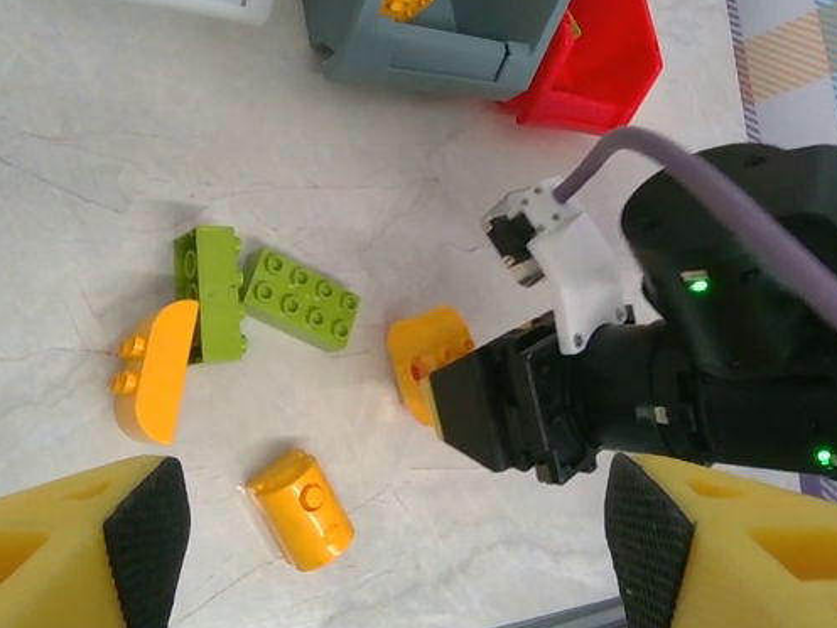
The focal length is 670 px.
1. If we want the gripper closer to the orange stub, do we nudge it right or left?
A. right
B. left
B
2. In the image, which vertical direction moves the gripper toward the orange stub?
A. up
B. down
B
